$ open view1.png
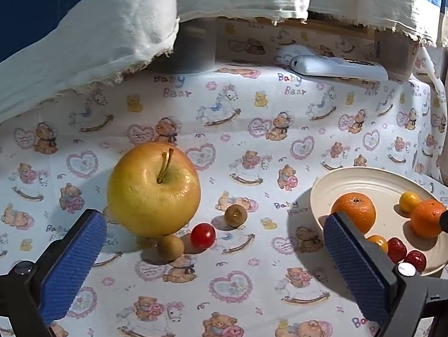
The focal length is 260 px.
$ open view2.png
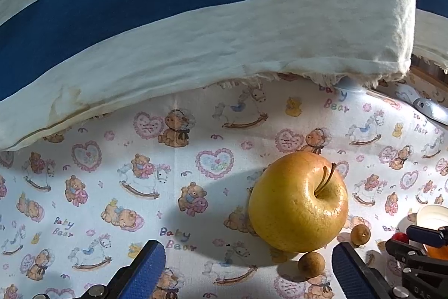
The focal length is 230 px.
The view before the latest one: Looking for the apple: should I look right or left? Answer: left
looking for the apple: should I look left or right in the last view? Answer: right
